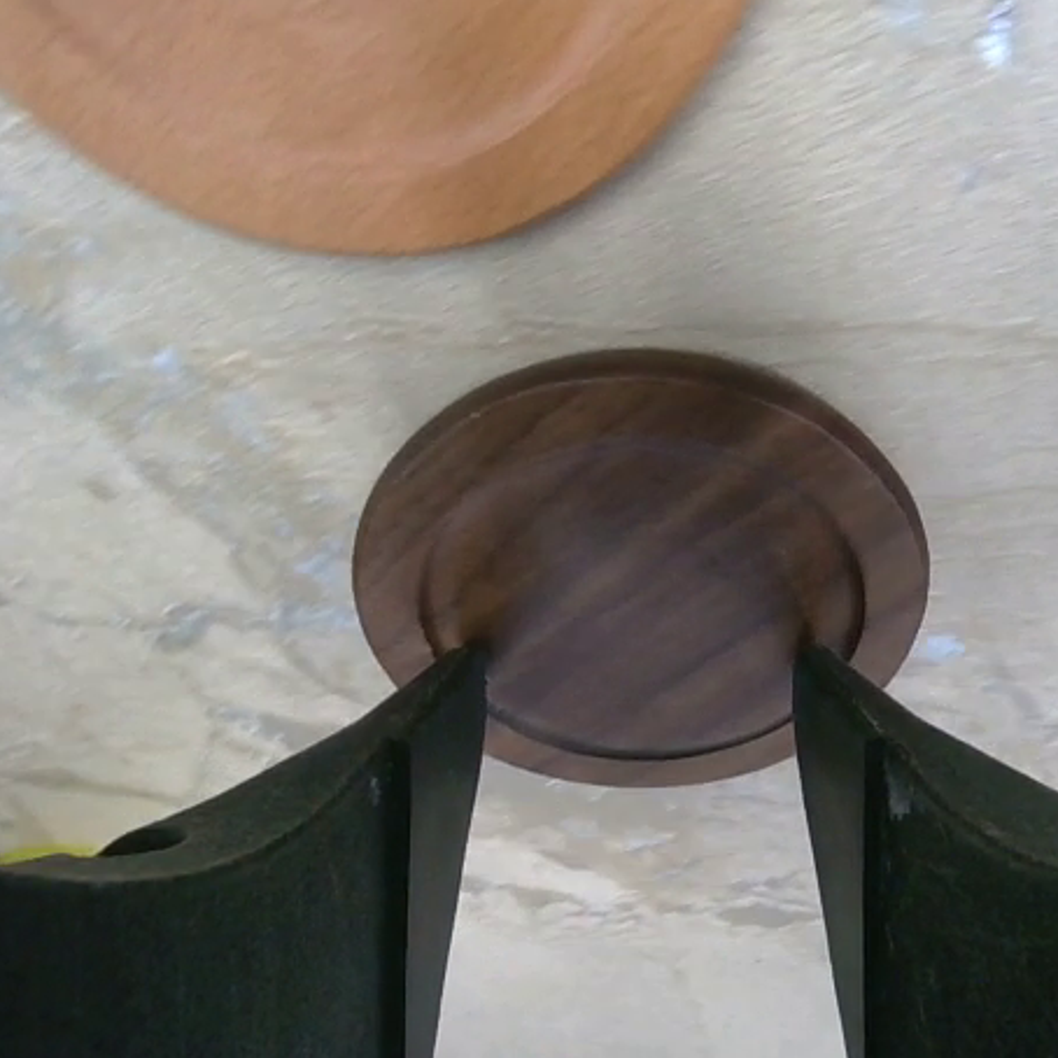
Planning a pinch grasp on the dark brown coaster near (642, 532): how wide is it? about 0.087 m
How far away does the dark brown coaster near (642, 532) sit from the point where this was shot? about 0.132 m
Find the distance between the light brown coaster near (329, 101) and the camera. about 0.095 m
